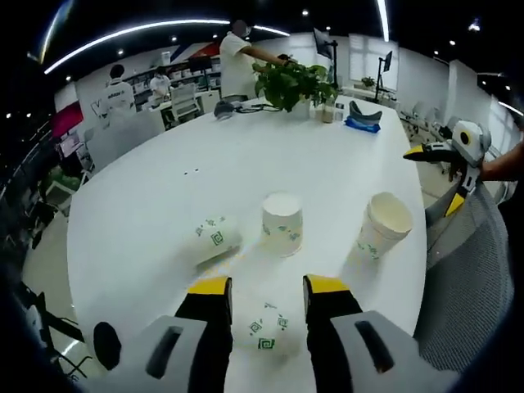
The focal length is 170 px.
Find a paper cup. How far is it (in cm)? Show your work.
Pixel: (281, 206)
Edge pixels: (263, 224), (301, 224)
Apparent size = 301 - 263 = 38 px
Actual size ≈ 5.2 cm
Depth = focal length · actual size / apparent size = 170 · 5.2 / 38 = 23.3 cm
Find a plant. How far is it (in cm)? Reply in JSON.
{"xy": [290, 83], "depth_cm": 59.4}
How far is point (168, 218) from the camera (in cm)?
33.2
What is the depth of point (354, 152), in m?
0.506
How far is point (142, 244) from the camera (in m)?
0.278
